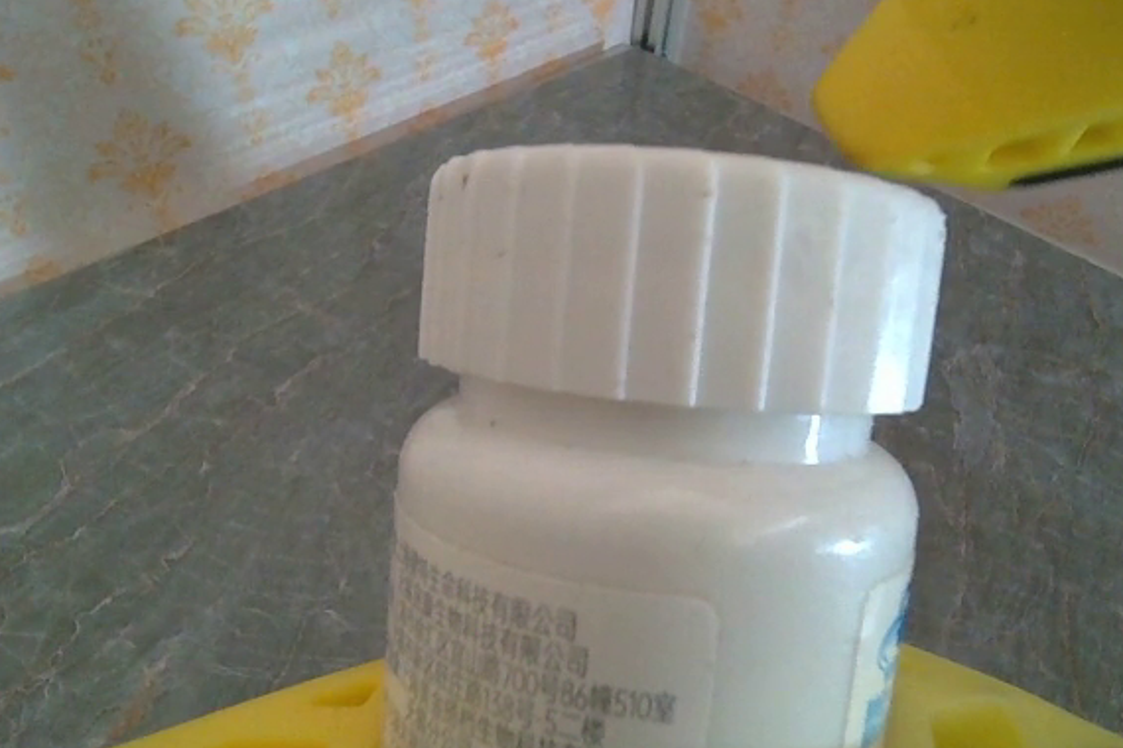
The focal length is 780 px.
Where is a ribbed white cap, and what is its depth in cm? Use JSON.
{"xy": [601, 272], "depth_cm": 5.7}
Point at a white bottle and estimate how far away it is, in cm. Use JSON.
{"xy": [653, 558], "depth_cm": 5.5}
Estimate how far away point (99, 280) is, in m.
0.42
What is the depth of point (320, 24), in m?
0.49
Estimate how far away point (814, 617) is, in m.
0.06
